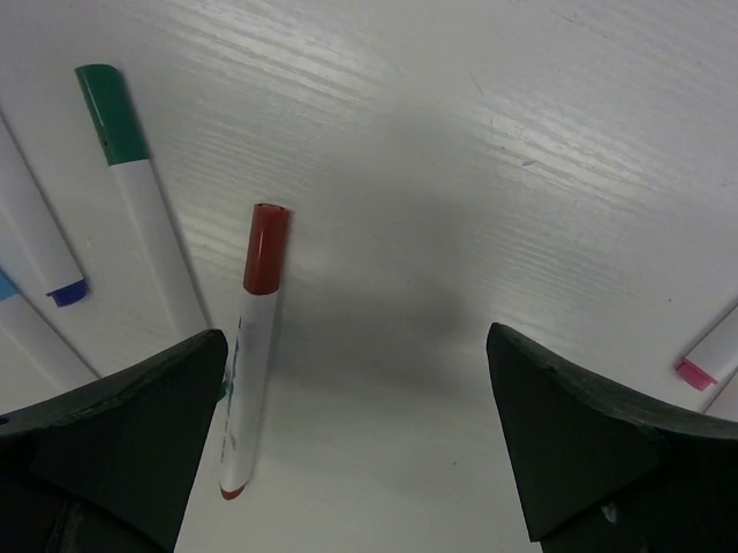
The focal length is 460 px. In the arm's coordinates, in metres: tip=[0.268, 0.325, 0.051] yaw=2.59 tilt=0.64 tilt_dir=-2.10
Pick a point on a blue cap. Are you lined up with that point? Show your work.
Blue cap: at (70, 294)
Where the gripper would land if lowered vertically: (358, 318)
Gap right in the image: about -0.104 m
Gap up in the image: about 0.012 m
Image right, in the arm's axes = (cos(yaw), sin(yaw)) = (cos(2.59), sin(2.59)) = (-0.852, 0.524)
Image up, in the arm's axes = (-sin(yaw), cos(yaw)) = (-0.524, -0.852)
Move = gap right * image right + gap up * image up = -0.104 * (-0.852, 0.524) + 0.012 * (-0.524, -0.852) = (0.082, -0.065) m
Goal = tip + move = (0.268, 0.325) + (0.082, -0.065) = (0.350, 0.260) m
Distance to move = sqrt(0.082^2 + (-0.065)^2) = 0.105 m
Lined up (within 0.02 m)? 0.105 >= 0.02, so no
